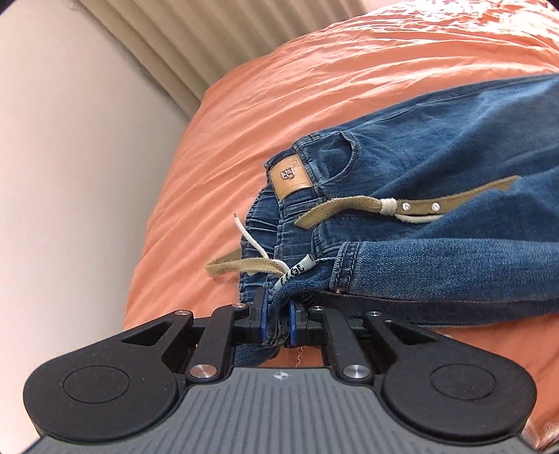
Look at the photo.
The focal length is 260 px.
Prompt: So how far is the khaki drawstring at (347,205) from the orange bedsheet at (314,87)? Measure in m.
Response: Roughly 0.370 metres.

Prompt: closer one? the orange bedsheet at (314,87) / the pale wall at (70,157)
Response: The orange bedsheet.

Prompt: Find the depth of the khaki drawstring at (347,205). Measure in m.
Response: Roughly 0.250 metres.

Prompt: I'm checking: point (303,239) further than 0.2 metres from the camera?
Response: Yes.

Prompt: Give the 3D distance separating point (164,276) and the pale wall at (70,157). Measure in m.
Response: Roughly 0.814 metres.

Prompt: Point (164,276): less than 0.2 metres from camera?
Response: No.

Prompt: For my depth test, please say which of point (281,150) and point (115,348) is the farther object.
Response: Point (281,150).

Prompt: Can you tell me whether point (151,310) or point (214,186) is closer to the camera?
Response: Point (151,310).

